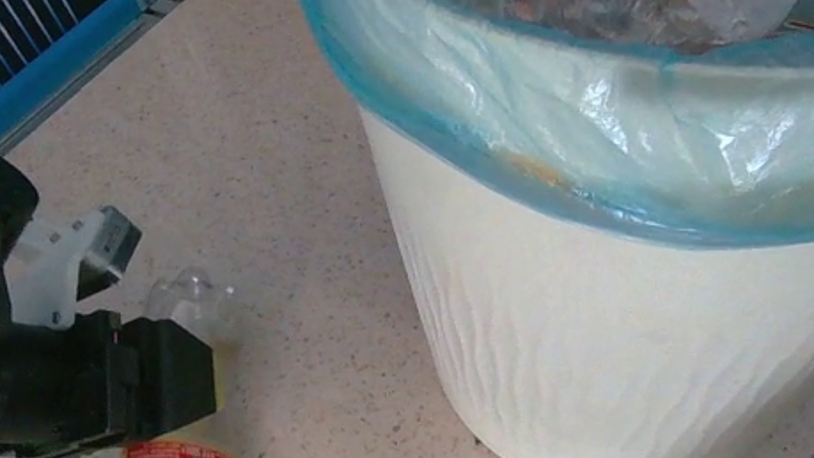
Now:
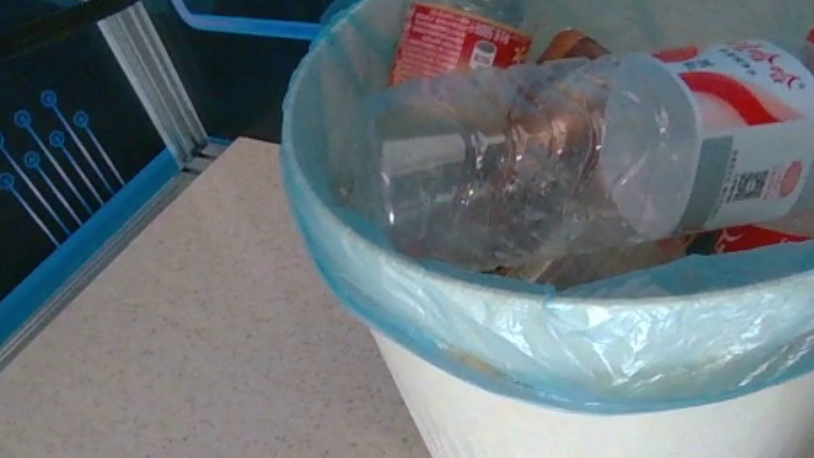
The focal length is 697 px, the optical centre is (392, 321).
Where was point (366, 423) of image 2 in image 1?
[345, 295]
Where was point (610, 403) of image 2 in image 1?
[710, 230]
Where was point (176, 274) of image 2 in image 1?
[135, 123]
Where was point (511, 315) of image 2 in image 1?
[610, 86]
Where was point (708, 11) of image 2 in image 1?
out of view
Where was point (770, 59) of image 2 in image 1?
out of view
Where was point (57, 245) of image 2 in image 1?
out of view
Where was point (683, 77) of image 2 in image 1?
out of view
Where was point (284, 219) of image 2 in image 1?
[260, 71]
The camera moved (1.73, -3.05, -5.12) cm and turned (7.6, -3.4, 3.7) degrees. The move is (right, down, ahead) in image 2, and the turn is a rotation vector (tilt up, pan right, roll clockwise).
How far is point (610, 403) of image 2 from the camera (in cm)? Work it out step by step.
Same point in image 1: (710, 230)
Lens distortion: small
Corrected for the turn = (710, 230) rotated by (-7.6, 3.4, -3.7) degrees = (754, 300)
Disparity in x = 754 - 610 = 144 px
Pixels from centre = 754 - 392 = 362 px
Depth = (focal length × move right - pixels from centre × move ahead) / disparity = (697 × 1.73 - 362 × (-5.12)) / 144 = (1205.81 - (-1853.44)) / 144 = 3059.25 / 144 = 21.2 cm
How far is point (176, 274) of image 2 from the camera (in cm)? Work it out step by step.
Same point in image 1: (135, 123)
Lens distortion: small
Corrected for the turn = (135, 123) rotated by (-7.6, 3.4, -3.7) degrees = (178, 237)
Disparity in y = 237 - 274 = -37 px
Pixels from centre = 237 - 321 = -84 px
Depth = (focal length × move down - pixels from centre × move ahead) / disparity = (697 × (-3.05) - (-84) × (-5.12)) / (-37) = (-2125.85 - 430.08) / (-37) = -2555.93 / (-37) = 69.1 cm
